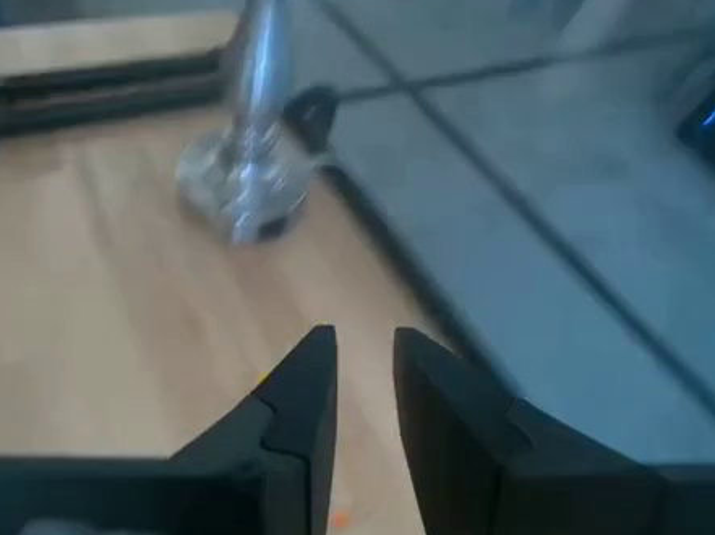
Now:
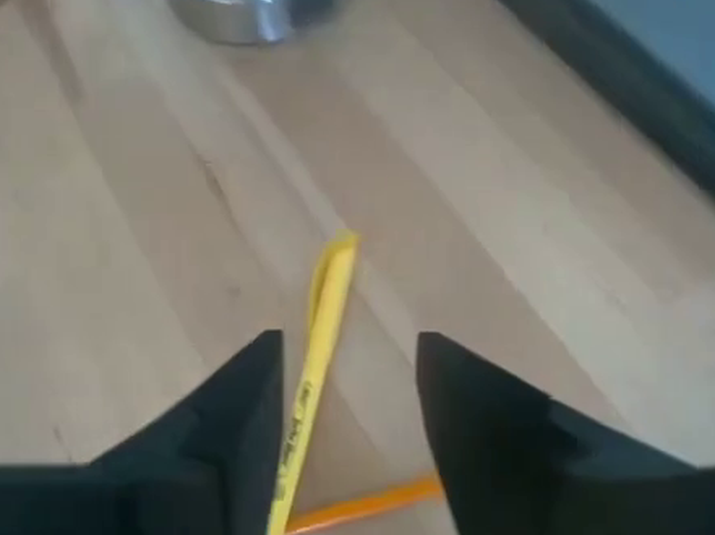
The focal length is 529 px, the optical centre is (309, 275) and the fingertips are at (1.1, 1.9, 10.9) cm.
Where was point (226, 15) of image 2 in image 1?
[219, 226]
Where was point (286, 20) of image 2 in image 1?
[254, 237]
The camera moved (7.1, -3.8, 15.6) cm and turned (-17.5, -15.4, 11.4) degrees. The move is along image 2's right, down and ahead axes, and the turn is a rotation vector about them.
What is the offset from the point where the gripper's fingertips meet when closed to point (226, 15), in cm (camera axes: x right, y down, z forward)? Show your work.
In image 1: (219, 226)
Lens distortion: small
With the camera's turn undone = (219, 226) rotated by (17.5, 15.4, -11.4) degrees = (336, 61)
Shift in x = 336 - 226 = 110 px
Pixels from centre = 336 - 309 = 27 px
Depth = (focal length * move right - pixels from centre * move ahead) / shift = (529 * 7.1 - 27 * 15.6) / 110 = (3755.9 - 421.2) / 110 = 3334.7 / 110 = 30.3 cm
Right of the camera = (x - centre x) * depth / focal length = (226 - 309) * 30.3 / 529 = -4.8 cm
Down from the camera = (y - centre y) * depth / focal length = (15 - 275) * 30.3 / 529 = -14.9 cm
From the fingertips = (right, down, depth) - fingertips = (-4.8, -14.9, 30.3) - (1.1, 1.9, 10.9) = (-5.9, -16.8, 19.4) cm
If I closed now, would that point be between the fingertips? no
